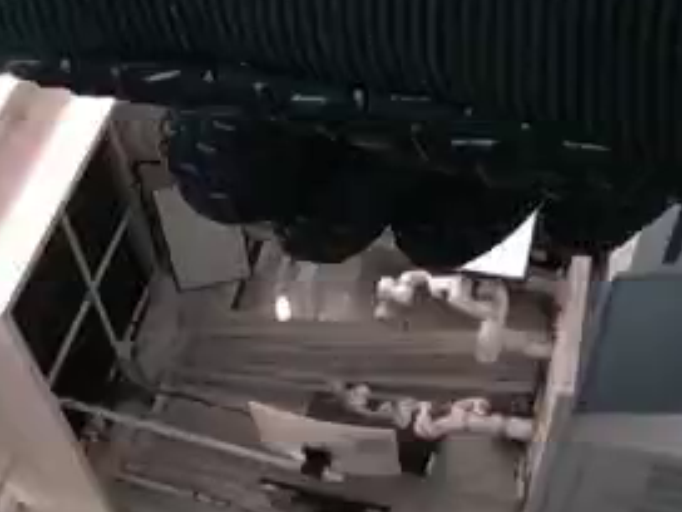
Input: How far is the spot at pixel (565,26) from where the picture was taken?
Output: 62mm.
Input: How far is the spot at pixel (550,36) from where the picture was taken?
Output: 63mm.
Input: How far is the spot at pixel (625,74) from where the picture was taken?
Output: 62mm.
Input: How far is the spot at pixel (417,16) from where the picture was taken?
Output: 66mm.
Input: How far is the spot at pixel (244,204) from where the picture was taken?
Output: 120mm.
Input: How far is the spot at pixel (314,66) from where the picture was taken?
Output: 70mm.
